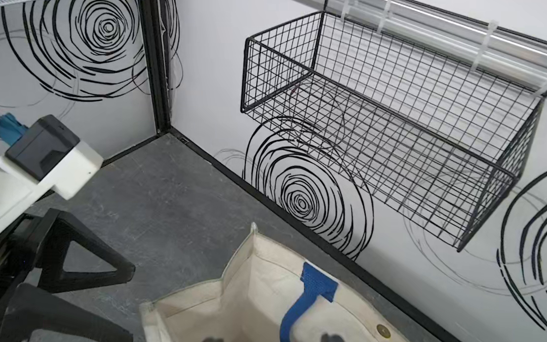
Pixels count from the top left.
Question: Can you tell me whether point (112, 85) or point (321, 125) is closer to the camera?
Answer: point (321, 125)

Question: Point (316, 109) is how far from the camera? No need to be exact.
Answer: 0.57 m

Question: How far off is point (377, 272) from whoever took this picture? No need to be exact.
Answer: 0.64 m

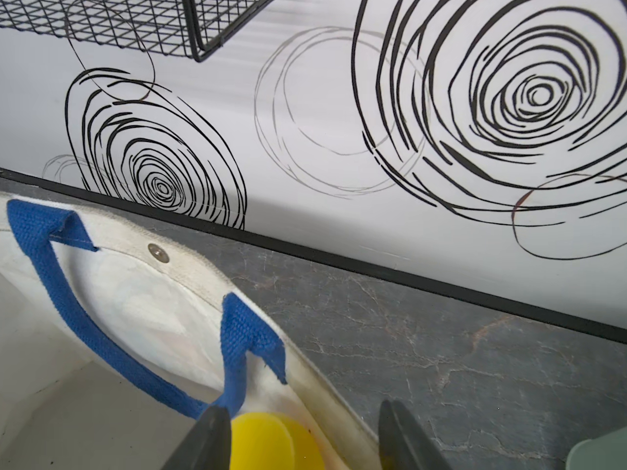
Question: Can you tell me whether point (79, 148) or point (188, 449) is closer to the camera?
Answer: point (188, 449)

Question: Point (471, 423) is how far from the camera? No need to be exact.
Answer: 0.34 m

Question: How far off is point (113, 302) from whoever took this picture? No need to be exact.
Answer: 0.23 m

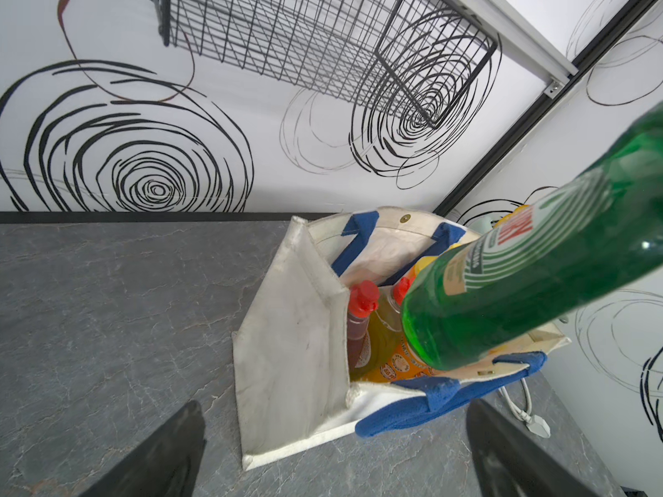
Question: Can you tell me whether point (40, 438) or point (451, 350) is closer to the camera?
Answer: point (451, 350)

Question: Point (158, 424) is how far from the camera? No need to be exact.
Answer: 0.30 m

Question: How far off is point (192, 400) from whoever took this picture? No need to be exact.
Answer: 0.33 m

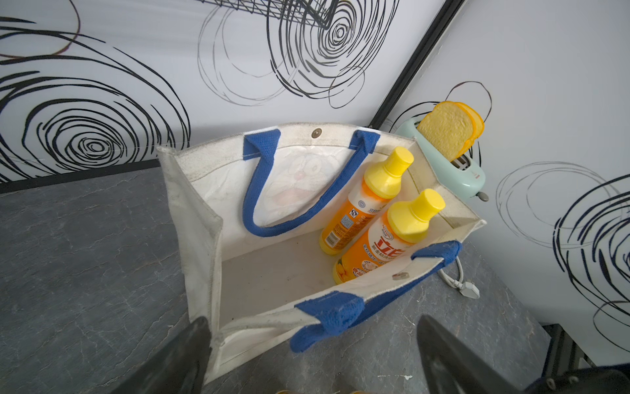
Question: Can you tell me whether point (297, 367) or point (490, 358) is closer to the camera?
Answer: point (297, 367)

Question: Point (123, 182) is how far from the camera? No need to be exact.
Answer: 0.38 m

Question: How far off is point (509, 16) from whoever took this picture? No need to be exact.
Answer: 0.50 m

